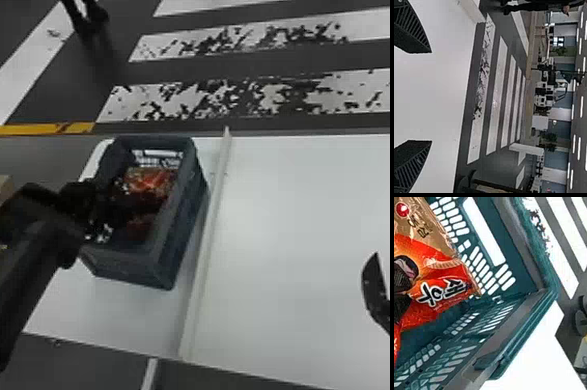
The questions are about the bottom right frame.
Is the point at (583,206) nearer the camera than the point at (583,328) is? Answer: Nope.
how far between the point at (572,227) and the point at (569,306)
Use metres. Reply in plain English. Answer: Just about 1.4 m.
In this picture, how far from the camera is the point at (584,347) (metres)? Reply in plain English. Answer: Depth: 2.3 m.
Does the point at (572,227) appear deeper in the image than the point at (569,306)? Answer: Yep.
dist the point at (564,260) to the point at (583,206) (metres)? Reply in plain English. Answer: ~1.8 m
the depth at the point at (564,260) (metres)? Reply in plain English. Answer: 2.5 m.
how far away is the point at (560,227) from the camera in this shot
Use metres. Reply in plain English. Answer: Maybe 2.6 m.
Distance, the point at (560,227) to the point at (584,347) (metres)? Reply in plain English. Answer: 1.6 m or so.
